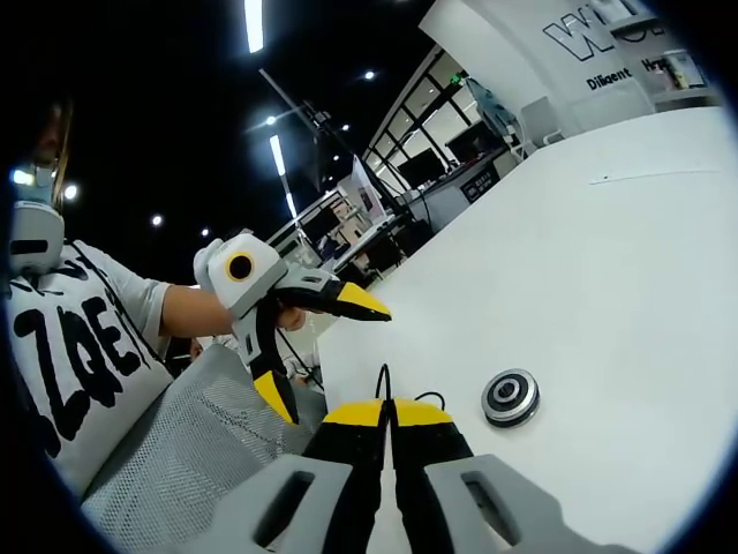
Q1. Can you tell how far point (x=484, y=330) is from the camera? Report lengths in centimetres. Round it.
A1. approximately 24 centimetres

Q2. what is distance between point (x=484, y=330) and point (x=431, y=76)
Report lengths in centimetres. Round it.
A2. approximately 389 centimetres

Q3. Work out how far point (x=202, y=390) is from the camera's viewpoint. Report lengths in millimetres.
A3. approximately 216 millimetres

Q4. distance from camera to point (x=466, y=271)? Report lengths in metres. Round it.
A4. approximately 0.39 metres

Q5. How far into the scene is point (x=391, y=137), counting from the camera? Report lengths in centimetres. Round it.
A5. approximately 410 centimetres

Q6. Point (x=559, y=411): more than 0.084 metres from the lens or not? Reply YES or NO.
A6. YES

